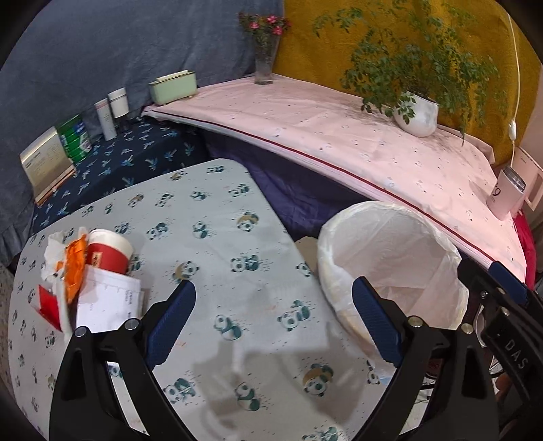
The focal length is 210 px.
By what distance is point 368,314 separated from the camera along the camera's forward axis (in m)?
0.09

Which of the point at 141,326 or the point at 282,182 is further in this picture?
the point at 282,182

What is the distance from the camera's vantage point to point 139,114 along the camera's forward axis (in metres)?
0.74

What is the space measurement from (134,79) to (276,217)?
914 mm

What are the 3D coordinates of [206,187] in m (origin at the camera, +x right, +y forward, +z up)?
(-0.118, 0.360, 0.060)

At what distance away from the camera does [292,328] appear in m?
0.20

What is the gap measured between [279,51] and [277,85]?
0.856 ft

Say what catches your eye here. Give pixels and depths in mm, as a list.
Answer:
- red paper cup [108,253]: 200 mm
- panda-cloth table [210,237]: 282 mm

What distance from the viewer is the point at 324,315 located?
208mm

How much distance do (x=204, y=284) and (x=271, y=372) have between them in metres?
0.13

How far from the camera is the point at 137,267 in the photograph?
0.24m

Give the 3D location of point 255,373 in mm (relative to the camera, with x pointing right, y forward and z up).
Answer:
(-16, 165, -152)

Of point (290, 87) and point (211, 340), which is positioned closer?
point (211, 340)

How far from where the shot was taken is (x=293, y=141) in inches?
15.69

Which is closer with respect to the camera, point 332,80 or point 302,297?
point 302,297

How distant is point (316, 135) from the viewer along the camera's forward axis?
416 mm

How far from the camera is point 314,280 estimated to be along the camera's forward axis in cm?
24.1

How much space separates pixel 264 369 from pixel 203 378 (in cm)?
6.4
